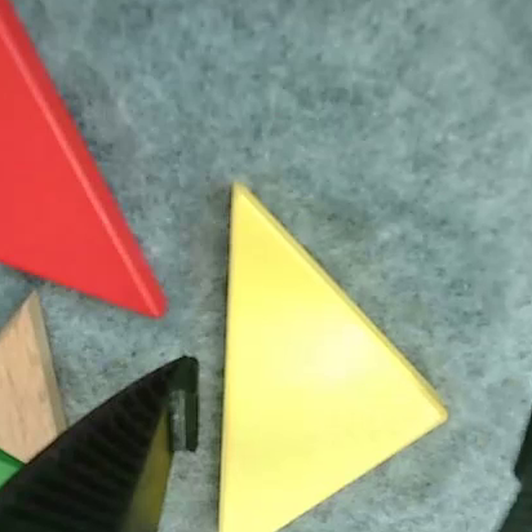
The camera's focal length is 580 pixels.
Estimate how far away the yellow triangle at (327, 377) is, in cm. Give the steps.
True size ≈ 4.2 cm
Edges: (225, 373), (425, 381)
Size in the image = √((425 − 225)² + (381 − 373)²) = 200 px
Depth = focal length × true size / size in the image = 580 × 4.2 / 200 = 12.2 cm
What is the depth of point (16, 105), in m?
0.100
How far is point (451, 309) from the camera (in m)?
0.126
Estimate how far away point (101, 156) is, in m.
0.113
